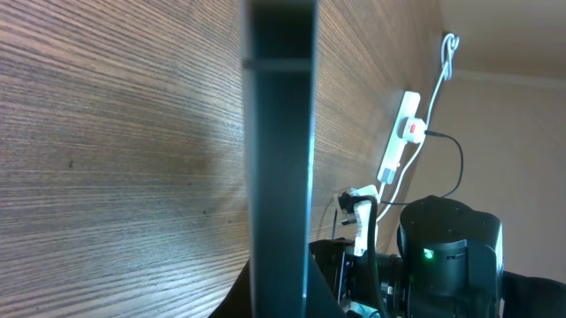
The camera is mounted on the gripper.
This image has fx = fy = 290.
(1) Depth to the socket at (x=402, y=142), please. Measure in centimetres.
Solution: around 61.4 cm
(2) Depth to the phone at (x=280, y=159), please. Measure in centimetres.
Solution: around 5.2 cm
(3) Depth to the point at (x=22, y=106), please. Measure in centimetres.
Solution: around 13.0 cm
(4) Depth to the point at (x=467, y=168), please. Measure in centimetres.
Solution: around 87.0 cm
